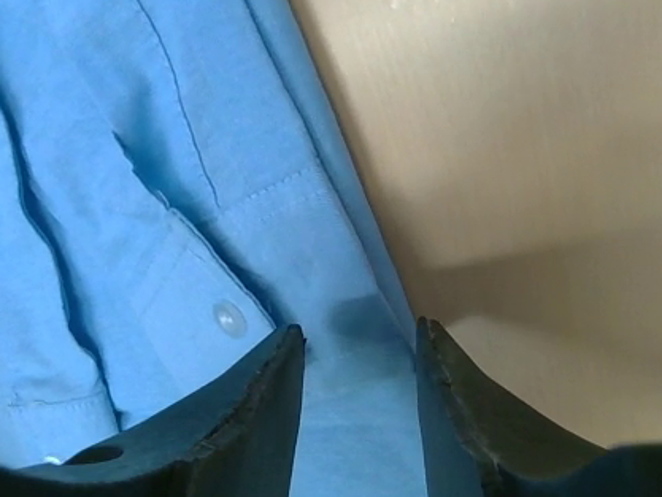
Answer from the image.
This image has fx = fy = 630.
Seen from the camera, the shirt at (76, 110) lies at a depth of eight inches.
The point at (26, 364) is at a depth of ten inches.
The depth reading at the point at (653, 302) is five inches.
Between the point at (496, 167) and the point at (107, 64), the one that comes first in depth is the point at (496, 167).
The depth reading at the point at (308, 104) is six inches.
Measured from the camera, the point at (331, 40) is six inches away.
